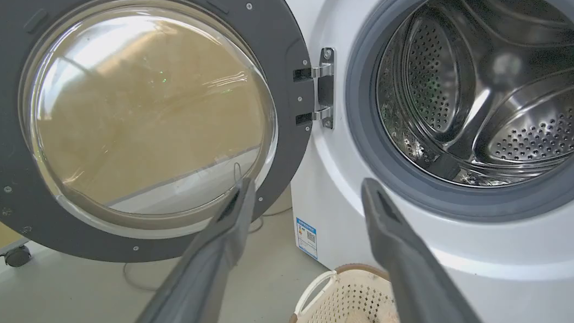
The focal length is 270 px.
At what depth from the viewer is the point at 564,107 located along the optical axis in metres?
0.518

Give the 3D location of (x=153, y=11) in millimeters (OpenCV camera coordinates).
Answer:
(-149, -167, 311)

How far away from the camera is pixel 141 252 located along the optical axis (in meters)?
0.410

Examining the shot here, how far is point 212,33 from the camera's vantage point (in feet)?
1.117

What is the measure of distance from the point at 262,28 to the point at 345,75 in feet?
0.502

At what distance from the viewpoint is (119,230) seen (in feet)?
1.176

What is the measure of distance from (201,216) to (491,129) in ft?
2.247

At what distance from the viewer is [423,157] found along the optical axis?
686 millimetres

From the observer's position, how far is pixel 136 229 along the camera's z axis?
1.201 ft

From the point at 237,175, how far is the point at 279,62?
18.4cm

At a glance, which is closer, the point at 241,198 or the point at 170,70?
the point at 241,198

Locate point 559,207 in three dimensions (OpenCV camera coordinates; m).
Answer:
(0.323, 0.054, 0.289)

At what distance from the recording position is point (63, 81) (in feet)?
0.977

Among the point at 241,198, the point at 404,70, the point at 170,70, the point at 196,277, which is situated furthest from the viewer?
the point at 404,70

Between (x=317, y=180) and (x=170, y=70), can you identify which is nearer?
(x=170, y=70)

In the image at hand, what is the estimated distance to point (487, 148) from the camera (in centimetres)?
64.9

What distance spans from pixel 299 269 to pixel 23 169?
0.603 meters

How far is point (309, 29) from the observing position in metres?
0.438

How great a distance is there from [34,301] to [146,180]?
65.4cm

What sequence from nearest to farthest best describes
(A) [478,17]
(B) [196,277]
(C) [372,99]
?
(B) [196,277] → (C) [372,99] → (A) [478,17]

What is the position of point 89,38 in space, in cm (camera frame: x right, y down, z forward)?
(-20.9, -13.0, 29.4)

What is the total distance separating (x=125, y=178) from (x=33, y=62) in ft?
0.506

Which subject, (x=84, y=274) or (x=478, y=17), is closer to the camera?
(x=478, y=17)
